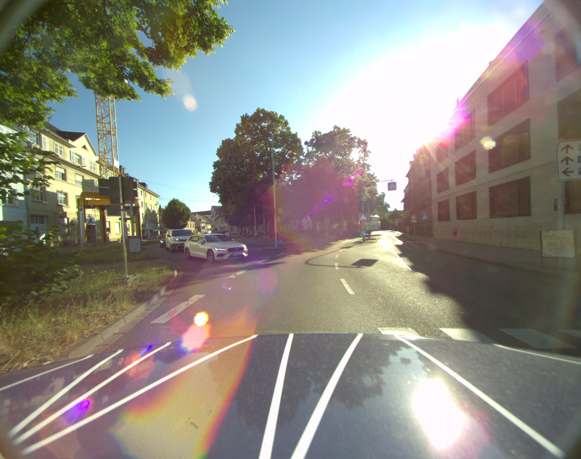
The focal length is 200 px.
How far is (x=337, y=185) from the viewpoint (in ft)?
87.7

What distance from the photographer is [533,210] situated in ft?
34.4

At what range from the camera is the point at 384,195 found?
179 feet

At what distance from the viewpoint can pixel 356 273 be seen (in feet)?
25.6

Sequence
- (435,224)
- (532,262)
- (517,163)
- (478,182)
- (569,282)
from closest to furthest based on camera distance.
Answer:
(569,282), (532,262), (517,163), (478,182), (435,224)

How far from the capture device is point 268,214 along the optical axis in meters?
25.7

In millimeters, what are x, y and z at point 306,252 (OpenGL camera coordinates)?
(1033, -1486, -14585)

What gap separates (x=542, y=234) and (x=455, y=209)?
28.4 ft

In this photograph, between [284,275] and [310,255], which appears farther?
[310,255]

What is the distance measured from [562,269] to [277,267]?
10346 mm

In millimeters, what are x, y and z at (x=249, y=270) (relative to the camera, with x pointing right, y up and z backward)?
(-1740, -1620, -8460)

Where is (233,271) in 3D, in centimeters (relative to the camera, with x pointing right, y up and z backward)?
(-245, -165, -858)

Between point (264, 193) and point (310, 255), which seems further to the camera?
point (264, 193)

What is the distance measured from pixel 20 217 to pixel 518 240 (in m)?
43.2

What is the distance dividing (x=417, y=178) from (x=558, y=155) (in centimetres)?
2983

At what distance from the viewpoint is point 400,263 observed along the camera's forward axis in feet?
31.8

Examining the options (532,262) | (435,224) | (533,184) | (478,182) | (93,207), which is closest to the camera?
(532,262)

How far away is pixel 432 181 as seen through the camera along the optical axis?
23.7m

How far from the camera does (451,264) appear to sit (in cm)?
945

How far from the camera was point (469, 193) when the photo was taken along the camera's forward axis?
16.0 metres

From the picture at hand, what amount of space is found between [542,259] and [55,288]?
43.0 ft

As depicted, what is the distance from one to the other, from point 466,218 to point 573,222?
8312 millimetres

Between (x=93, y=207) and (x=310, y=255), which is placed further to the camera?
(x=93, y=207)
